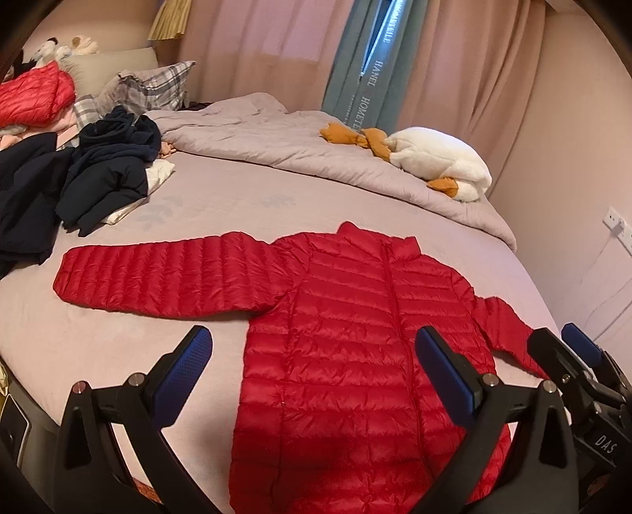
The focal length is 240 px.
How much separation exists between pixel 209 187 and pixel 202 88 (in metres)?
1.119

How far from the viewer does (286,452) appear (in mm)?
189

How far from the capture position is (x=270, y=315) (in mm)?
324

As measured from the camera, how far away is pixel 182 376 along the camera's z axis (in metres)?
0.075

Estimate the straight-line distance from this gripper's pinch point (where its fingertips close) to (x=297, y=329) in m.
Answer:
0.188

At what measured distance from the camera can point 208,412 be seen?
8.44 inches

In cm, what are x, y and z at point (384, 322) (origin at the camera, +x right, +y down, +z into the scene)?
(10.4, 9.8, 35.3)

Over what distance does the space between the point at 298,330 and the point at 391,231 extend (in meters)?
0.404

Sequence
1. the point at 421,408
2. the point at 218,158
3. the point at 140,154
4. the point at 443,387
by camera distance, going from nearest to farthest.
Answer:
the point at 443,387, the point at 421,408, the point at 140,154, the point at 218,158

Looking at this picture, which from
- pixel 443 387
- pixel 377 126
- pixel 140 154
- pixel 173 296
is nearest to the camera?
pixel 443 387

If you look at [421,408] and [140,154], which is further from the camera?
[140,154]

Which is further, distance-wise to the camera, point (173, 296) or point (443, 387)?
point (173, 296)

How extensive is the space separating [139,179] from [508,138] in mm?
1921

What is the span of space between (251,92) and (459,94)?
1.264 metres

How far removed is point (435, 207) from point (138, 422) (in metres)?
0.900

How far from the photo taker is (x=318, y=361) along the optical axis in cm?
27.8

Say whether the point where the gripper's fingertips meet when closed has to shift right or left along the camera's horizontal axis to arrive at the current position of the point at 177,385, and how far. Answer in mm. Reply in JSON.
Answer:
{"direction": "left", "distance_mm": 52}

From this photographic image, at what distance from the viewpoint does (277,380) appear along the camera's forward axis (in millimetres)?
253

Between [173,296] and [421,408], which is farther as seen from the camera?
[173,296]

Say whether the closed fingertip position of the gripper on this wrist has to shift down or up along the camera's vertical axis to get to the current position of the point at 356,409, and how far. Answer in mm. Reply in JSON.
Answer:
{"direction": "down", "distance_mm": 138}

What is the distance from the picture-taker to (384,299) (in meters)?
0.392

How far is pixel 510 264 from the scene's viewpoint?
66.1 cm

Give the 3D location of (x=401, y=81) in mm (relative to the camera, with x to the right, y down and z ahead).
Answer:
(477, -995, 1038)

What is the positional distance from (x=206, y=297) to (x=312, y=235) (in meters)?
0.229

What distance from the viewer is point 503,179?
4.079 feet

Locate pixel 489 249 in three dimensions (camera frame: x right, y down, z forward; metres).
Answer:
(0.609, -0.032, 0.697)

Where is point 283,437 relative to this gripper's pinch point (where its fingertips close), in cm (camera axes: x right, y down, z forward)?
(-3.4, 15.3, 7.2)
